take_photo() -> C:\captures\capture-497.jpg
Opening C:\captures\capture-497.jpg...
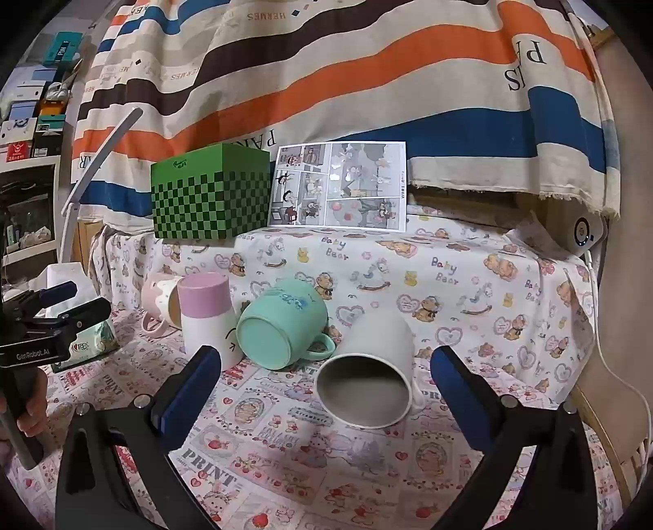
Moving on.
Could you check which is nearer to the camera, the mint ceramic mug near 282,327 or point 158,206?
the mint ceramic mug near 282,327
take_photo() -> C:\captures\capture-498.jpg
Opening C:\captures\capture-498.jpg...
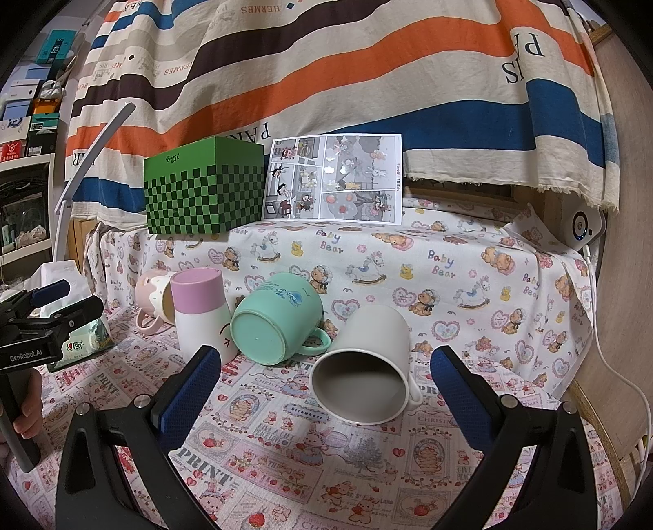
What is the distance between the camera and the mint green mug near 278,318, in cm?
24.9 cm
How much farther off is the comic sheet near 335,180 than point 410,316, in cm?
8.3 cm
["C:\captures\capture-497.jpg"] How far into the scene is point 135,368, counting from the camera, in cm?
24.0 cm
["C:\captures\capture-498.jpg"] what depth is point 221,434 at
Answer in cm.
17.4 cm
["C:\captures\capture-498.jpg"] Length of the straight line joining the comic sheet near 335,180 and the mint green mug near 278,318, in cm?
24.2 cm
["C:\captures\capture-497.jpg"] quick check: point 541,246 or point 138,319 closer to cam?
point 541,246
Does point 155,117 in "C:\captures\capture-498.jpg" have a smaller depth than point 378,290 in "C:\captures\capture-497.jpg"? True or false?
false
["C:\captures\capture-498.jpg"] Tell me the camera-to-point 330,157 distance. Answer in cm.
38.1 cm
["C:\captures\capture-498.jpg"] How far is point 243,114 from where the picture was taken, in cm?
37.2 cm
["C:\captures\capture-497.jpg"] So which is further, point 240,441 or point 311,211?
point 311,211
